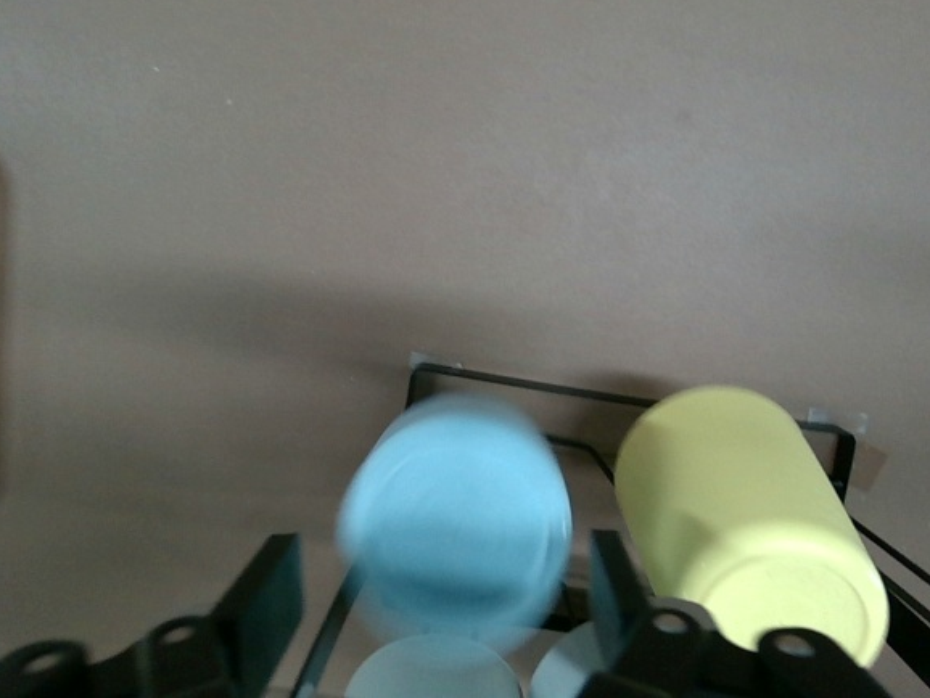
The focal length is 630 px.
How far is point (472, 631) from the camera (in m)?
0.189
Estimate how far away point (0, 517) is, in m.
0.342
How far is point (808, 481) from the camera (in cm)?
19.9
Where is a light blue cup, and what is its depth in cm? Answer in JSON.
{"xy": [454, 520], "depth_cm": 18.9}
